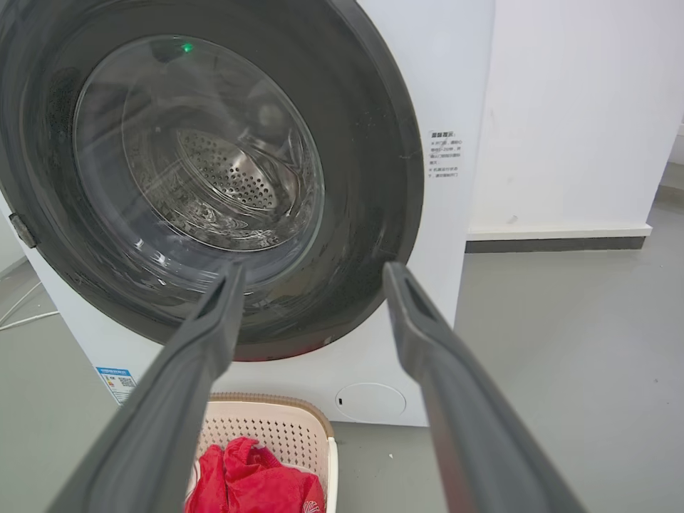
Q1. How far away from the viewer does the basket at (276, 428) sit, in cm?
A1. 56 centimetres

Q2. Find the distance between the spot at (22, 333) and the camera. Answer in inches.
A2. 37 inches

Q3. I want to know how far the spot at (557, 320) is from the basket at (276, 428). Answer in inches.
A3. 26 inches

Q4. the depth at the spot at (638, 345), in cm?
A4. 76 centimetres

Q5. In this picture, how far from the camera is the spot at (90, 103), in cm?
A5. 36 centimetres

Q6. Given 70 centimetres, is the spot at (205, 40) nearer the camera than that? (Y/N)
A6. Y

